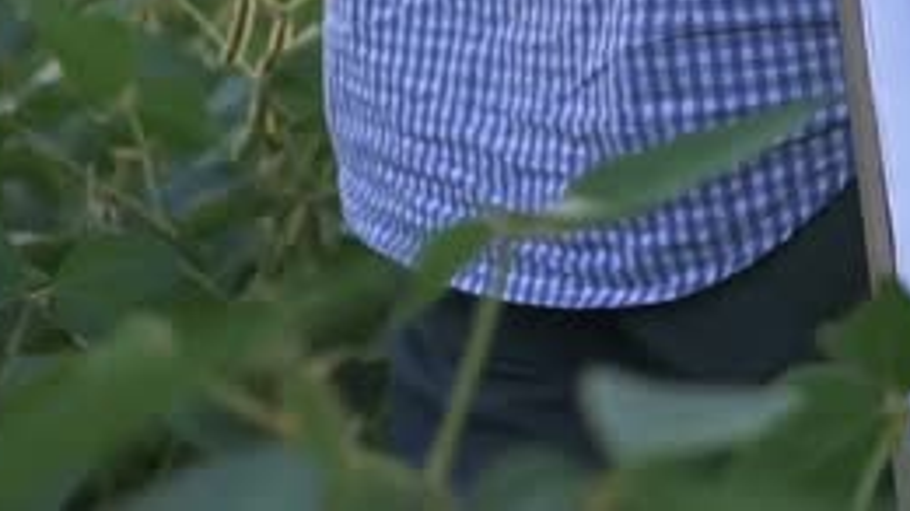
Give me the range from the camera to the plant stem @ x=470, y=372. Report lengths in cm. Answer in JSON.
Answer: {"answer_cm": 119.8}
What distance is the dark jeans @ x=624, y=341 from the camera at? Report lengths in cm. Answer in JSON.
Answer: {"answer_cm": 183.7}
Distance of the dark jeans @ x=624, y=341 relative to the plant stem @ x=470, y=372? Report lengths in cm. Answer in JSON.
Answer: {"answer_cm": 64.1}
